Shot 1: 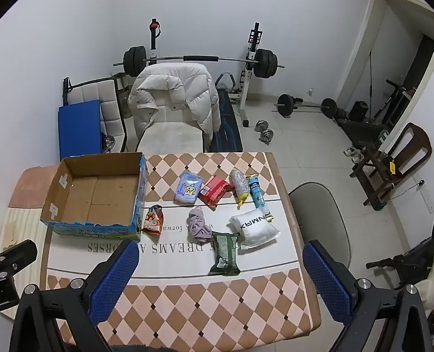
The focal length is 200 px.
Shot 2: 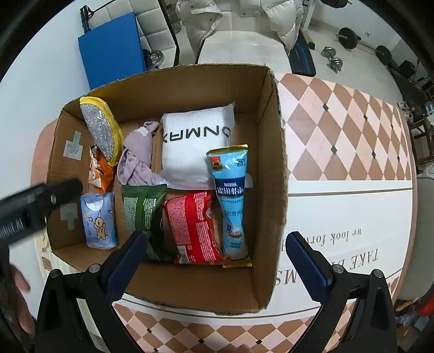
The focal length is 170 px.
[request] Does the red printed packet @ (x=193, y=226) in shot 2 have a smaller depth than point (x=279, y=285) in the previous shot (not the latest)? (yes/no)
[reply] yes
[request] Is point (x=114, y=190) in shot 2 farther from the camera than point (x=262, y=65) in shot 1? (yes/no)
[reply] no
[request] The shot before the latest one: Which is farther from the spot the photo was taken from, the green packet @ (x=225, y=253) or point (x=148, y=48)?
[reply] point (x=148, y=48)
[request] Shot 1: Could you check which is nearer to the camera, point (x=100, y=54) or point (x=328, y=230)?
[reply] point (x=328, y=230)
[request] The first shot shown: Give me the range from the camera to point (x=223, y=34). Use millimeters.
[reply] 1765
